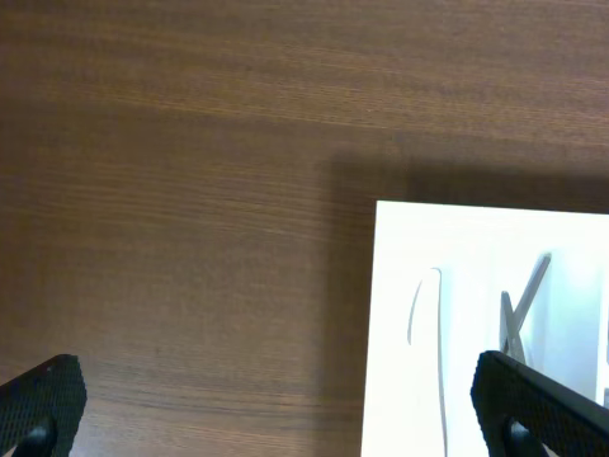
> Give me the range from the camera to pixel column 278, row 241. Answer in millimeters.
365 mm
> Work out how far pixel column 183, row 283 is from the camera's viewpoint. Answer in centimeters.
36.3 cm
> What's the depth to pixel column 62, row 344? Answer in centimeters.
36.0 cm
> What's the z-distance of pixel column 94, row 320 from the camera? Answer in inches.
14.2 in
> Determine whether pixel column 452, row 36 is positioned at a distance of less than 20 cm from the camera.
No
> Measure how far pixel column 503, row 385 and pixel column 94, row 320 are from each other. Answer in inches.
14.3 in
